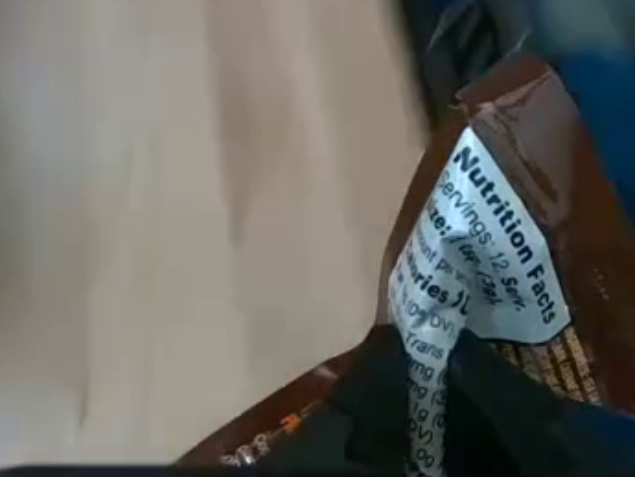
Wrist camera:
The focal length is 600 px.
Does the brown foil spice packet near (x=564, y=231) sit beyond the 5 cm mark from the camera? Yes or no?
Yes.
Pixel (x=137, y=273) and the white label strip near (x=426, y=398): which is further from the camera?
Pixel (x=137, y=273).
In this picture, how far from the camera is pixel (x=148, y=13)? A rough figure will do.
23 cm.
